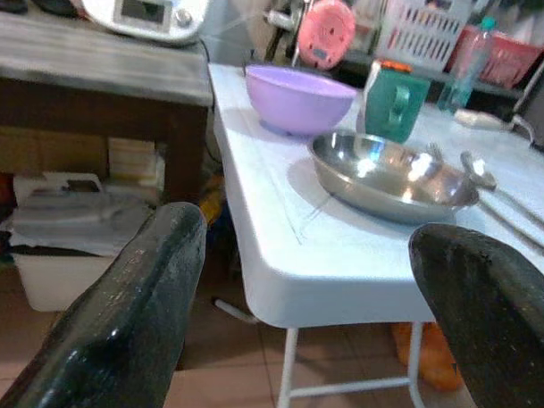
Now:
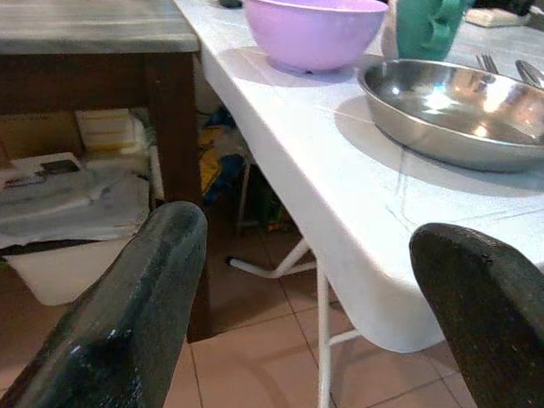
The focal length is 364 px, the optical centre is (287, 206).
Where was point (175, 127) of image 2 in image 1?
[182, 163]
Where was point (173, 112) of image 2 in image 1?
[183, 151]
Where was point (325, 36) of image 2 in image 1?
[299, 108]
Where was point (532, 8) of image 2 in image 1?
[514, 117]
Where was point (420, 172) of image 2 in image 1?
[333, 212]
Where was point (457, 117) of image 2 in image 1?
[384, 180]
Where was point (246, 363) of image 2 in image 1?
[207, 402]
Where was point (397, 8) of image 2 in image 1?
[367, 97]
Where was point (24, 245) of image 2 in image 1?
[32, 246]
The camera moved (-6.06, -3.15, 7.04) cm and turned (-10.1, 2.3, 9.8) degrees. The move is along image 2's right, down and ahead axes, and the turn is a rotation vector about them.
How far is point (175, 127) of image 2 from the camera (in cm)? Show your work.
Same point in image 1: (182, 163)
Lens distortion: small
Without the rotation = (182, 163) rotated by (10.1, -2.3, -9.8) degrees = (151, 116)
Disparity in x = 151 - 175 = -24 px
Pixels from centre = 151 - 287 = -136 px
Depth = (focal length * move right - pixels from centre * move ahead) / disparity = (364 * (-6.06) - (-136) * 7.04) / (-24) = (-2205.84 - (-957.44)) / (-24) = -1248.4 / (-24) = 52.0 cm
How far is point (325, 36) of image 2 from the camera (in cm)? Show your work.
Same point in image 1: (299, 108)
Lens distortion: small
Without the rotation = (299, 108) rotated by (10.1, -2.3, -9.8) degrees = (261, 36)
Disparity in x = 261 - 325 = -64 px
Pixels from centre = 261 - 287 = -26 px
Depth = (focal length * move right - pixels from centre * move ahead) / disparity = (364 * (-6.06) - (-26) * 7.04) / (-64) = (-2205.84 - (-183.04)) / (-64) = -2022.8 / (-64) = 31.6 cm
